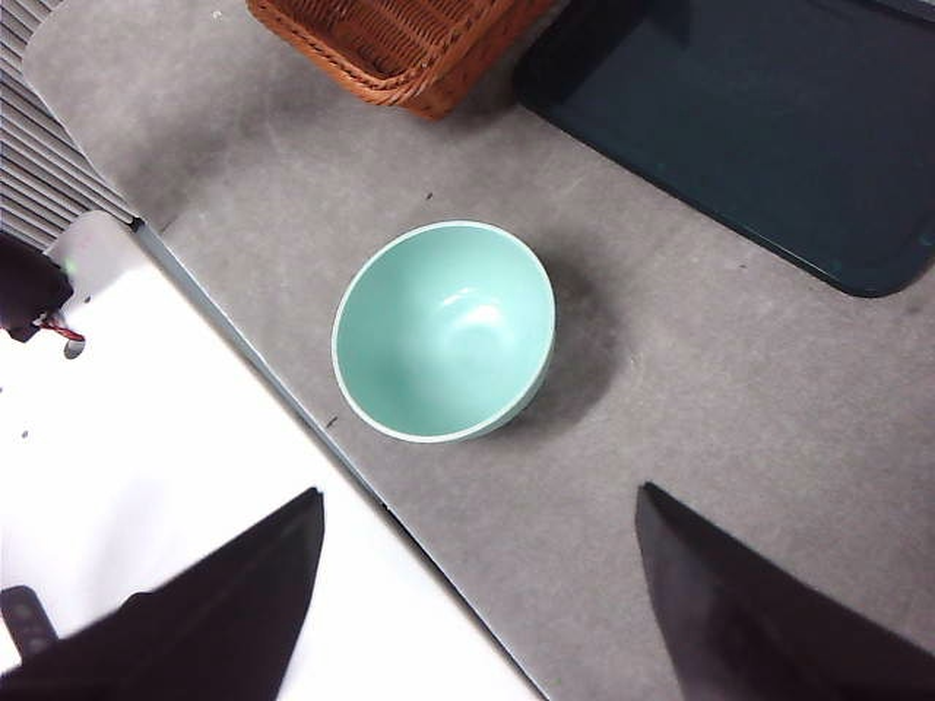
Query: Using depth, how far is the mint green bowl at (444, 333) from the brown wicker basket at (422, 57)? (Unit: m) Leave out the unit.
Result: 0.213
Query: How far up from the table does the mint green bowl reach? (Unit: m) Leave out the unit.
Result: 0.056
